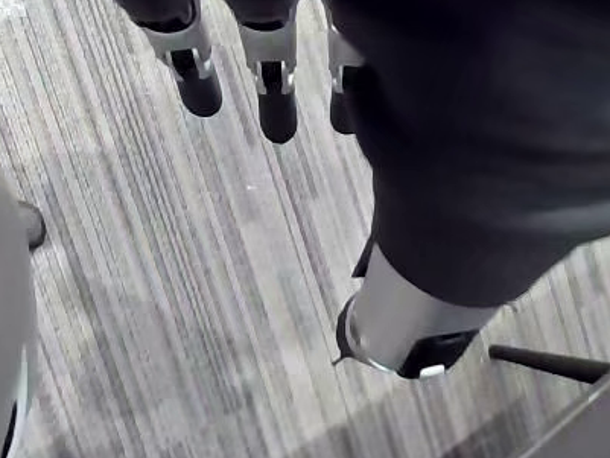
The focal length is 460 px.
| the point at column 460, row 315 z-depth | 11.2 centimetres |
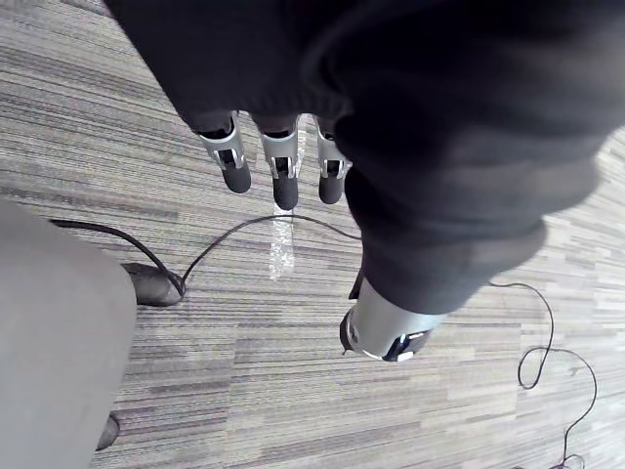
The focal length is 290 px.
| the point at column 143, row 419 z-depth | 57.2 centimetres |
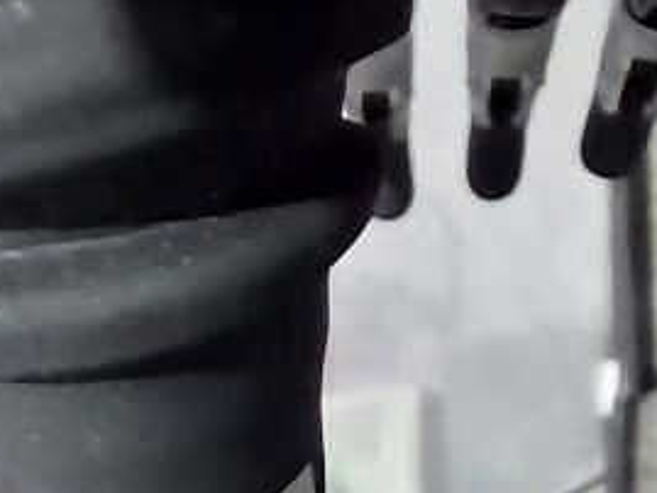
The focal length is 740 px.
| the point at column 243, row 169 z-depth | 5.8 centimetres |
